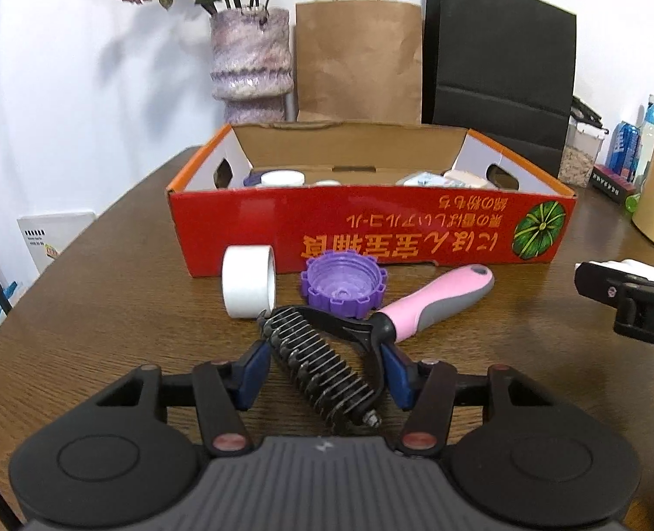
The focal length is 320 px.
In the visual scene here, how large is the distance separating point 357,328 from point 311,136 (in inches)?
11.66

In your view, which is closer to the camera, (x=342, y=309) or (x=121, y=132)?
(x=342, y=309)

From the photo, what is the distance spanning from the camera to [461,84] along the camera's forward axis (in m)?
0.399

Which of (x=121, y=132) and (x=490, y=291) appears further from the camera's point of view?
(x=121, y=132)

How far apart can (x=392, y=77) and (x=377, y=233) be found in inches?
13.95

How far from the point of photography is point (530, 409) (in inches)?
2.46

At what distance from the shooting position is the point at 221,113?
551mm

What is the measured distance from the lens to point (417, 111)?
1.519 feet

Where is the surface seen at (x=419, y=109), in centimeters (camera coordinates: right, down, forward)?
(14.8, -25.1, 46.2)

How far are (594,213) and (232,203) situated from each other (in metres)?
0.513

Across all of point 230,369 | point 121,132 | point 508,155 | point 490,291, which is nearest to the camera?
point 230,369

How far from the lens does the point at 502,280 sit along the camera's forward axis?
234 mm

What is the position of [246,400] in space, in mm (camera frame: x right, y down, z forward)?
(-27, 46, 100)

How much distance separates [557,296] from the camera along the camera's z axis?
0.716ft

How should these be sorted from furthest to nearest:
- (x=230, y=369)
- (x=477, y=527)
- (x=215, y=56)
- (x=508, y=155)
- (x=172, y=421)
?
(x=215, y=56) → (x=508, y=155) → (x=172, y=421) → (x=230, y=369) → (x=477, y=527)

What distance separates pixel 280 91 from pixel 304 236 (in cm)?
33.3

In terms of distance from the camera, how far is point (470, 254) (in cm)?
24.1

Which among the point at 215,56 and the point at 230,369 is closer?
the point at 230,369

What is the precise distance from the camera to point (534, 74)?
367 mm

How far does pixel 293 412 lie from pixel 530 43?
57.1 centimetres

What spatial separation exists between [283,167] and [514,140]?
0.369 metres

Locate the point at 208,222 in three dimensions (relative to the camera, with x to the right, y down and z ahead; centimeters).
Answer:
(-7.8, -2.8, 20.2)

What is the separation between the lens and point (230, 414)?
7.0 centimetres
